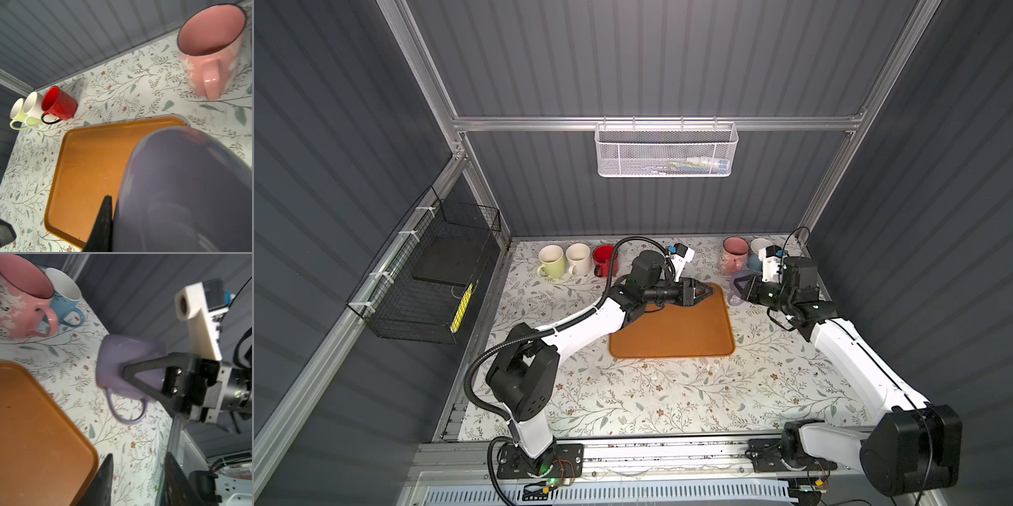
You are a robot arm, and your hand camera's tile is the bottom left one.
How far away from the viewer does the purple mug seen at <111, 352> sit? Use mm. Tell me briefly.
The camera is 177mm from the purple mug seen at <111, 352>.
left or right to line up w/ the purple mug seen at <111, 352>? Tell me briefly.
Left.
In the wrist cam, what up/down offset separates the end effector's pointing axis from the purple mug seen at <111, 352>? Use mm. Tell me briefly.
Approximately 37mm up.
